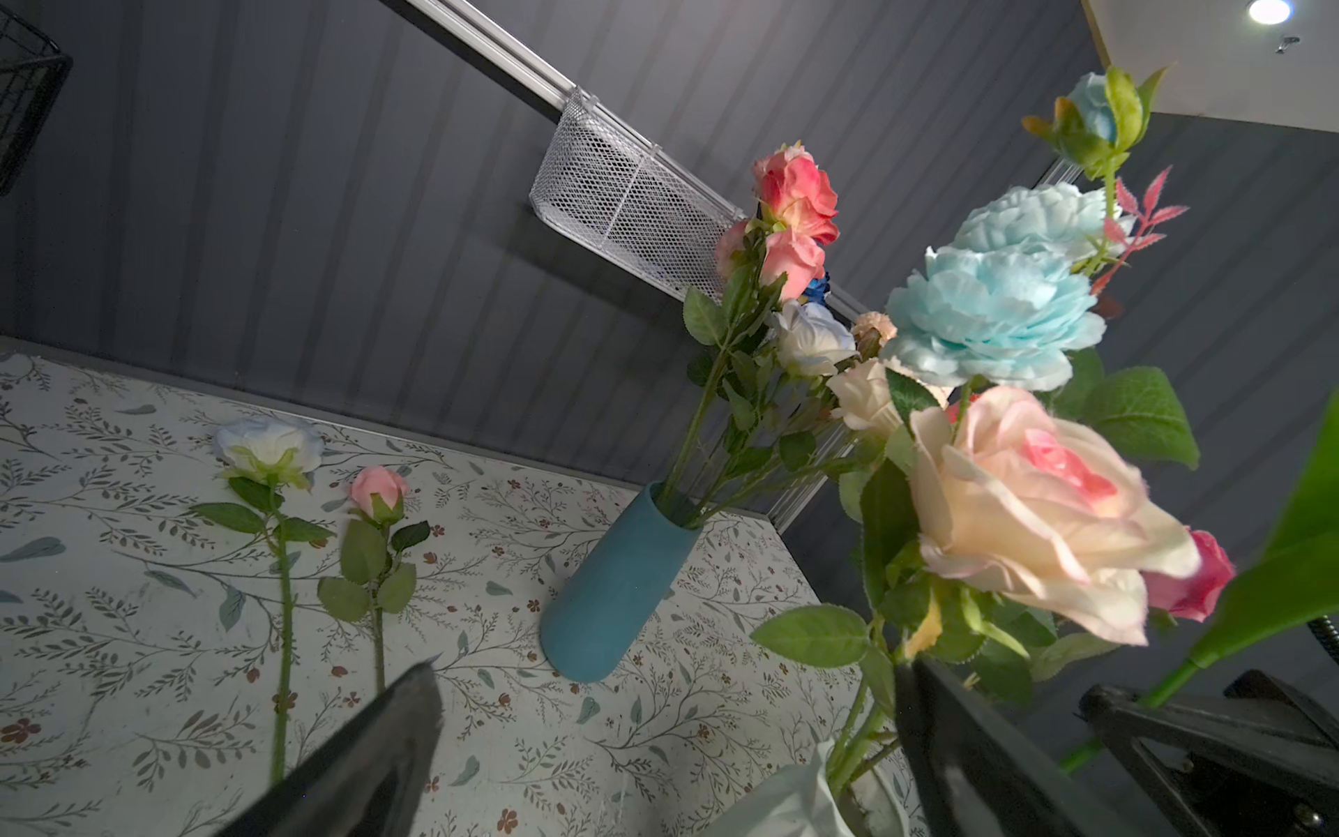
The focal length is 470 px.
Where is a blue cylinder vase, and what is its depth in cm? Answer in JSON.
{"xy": [597, 614], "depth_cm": 47.1}
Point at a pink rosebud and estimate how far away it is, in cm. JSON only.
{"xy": [1188, 597], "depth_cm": 26.3}
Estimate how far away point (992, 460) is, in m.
0.141
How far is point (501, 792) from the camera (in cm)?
39.9
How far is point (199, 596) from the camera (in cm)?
38.5
